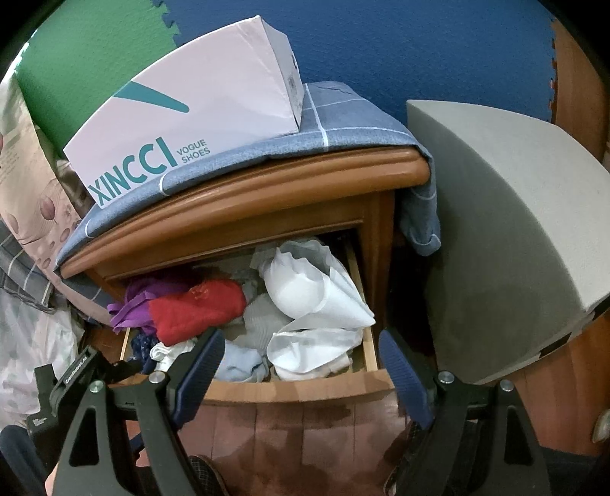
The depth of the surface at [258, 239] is 23.1 centimetres.
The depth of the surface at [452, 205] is 26.1 centimetres.
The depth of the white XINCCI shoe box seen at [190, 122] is 16.5 centimetres.
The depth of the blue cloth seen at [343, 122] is 17.5 centimetres.
